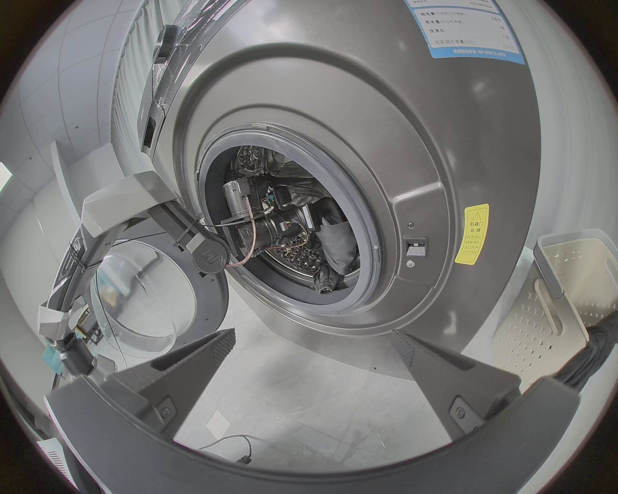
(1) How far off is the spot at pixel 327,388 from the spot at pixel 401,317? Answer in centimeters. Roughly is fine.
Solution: 40 cm
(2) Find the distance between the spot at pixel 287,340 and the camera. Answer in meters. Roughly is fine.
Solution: 0.60 m
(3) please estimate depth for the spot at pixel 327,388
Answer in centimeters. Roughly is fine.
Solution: 41 cm
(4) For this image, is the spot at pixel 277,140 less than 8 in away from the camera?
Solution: yes
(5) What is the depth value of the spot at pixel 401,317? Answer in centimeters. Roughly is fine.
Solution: 20 cm
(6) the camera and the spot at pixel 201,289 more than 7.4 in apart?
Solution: yes
